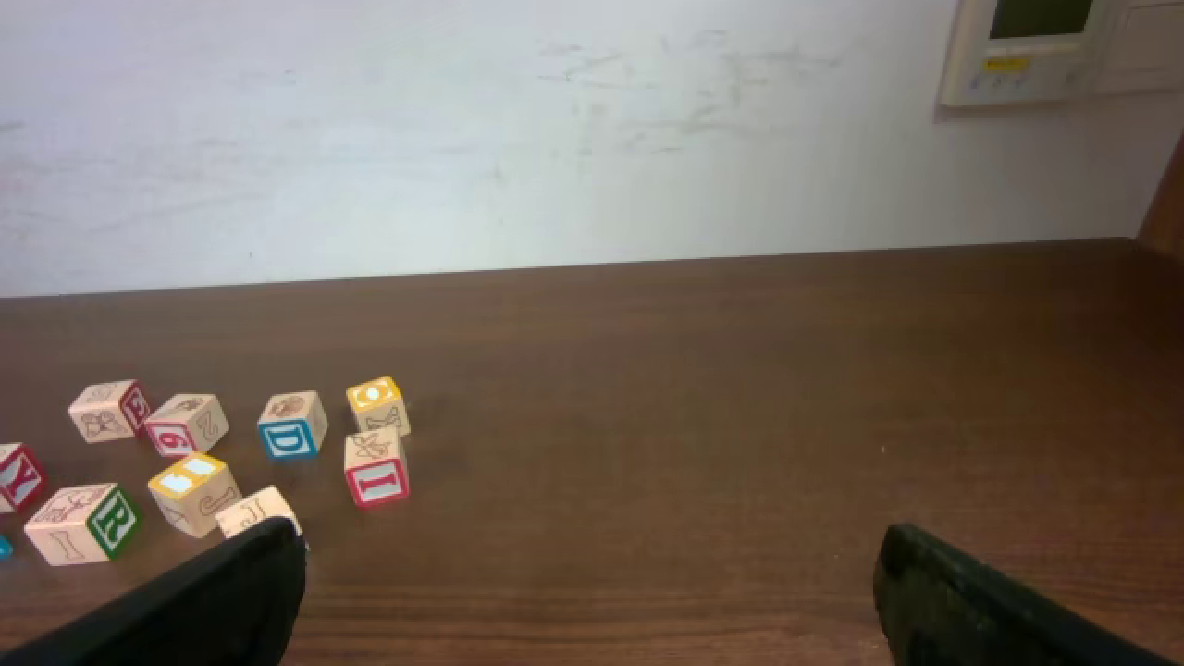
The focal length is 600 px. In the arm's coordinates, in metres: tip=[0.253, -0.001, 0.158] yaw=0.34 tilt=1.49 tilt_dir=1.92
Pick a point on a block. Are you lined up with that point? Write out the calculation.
Block: pixel (195, 489)
Where the gripper would land if lowered straight down: below the picture
Gap right in the picture ≈ -0.221 m
Gap up in the picture ≈ 0.170 m
Picture right, in the arm's axes = (cos(yaw), sin(yaw)) = (cos(0.34), sin(0.34)) = (0.943, 0.333)
Picture up, in the arm's axes = (-sin(yaw), cos(yaw)) = (-0.333, 0.943)
Move = gap right × picture right + gap up × picture up = -0.221 × (0.943, 0.333) + 0.170 × (-0.333, 0.943) = (-0.265, 0.087) m
Target = tip + move = (0.253, -0.001) + (-0.265, 0.087) = (-0.012, 0.086) m
Distance to move = √((-0.265)² + 0.087²) = 0.279 m
Lined up (within 0.02 m)? 0.279 ≥ 0.02, so no
